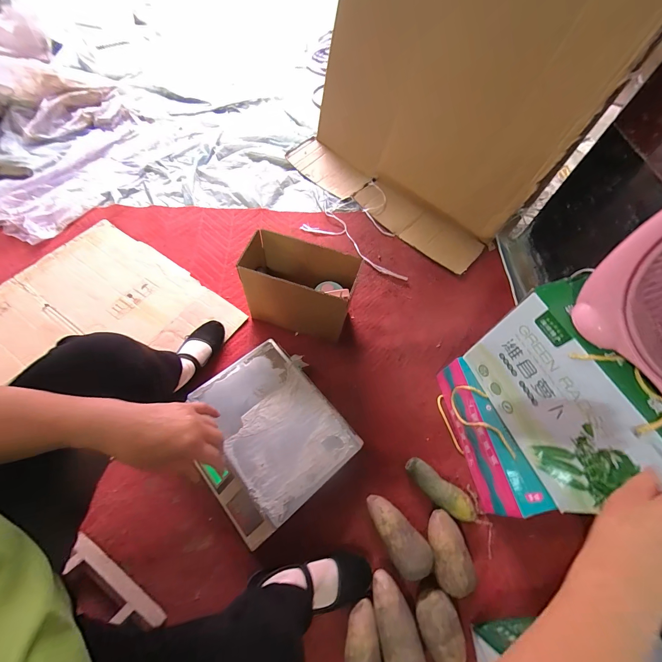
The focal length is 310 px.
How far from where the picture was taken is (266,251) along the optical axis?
79.9 centimetres

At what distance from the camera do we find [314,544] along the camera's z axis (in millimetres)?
664

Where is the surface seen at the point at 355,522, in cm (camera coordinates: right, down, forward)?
(5.6, 43.1, 68.8)

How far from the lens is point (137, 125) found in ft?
4.409

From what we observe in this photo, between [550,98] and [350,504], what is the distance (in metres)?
1.120

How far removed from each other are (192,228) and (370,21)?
81.3 cm

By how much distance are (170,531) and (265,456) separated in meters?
0.269

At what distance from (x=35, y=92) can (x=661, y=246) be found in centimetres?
220.2

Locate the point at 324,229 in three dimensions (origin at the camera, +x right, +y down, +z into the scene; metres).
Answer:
(-0.024, -0.366, 1.100)

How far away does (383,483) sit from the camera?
0.723 metres

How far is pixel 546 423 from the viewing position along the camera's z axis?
1.852 ft

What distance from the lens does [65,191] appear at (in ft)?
3.634

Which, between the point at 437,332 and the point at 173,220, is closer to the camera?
the point at 437,332

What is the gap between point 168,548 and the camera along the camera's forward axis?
25.26 inches

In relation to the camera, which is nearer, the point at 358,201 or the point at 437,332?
the point at 437,332

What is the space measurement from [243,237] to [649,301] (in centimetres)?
100.8

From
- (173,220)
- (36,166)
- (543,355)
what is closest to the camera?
(543,355)

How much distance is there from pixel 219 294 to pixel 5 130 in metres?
1.274

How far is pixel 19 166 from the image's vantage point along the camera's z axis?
1.183 meters

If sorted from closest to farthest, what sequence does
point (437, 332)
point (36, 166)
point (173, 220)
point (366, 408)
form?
point (366, 408), point (437, 332), point (173, 220), point (36, 166)

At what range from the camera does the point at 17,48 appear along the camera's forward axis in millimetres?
1493

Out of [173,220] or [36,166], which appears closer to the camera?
[173,220]

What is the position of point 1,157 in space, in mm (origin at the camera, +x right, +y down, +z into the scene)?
(-1295, -682, 1200)
